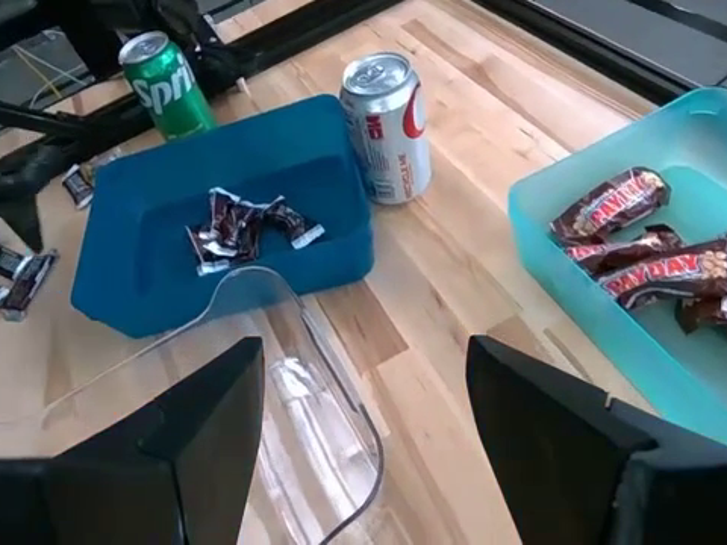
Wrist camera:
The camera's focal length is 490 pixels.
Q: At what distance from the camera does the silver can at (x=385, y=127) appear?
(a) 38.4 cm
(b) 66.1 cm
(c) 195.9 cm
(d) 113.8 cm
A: a
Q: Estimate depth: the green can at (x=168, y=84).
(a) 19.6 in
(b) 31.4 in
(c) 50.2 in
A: a
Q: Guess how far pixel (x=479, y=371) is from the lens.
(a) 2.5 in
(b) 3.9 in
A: b
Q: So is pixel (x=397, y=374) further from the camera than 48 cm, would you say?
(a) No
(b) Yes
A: a
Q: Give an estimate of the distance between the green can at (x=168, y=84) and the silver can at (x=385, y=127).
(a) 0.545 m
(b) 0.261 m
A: b
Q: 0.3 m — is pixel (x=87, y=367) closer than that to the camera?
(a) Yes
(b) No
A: b
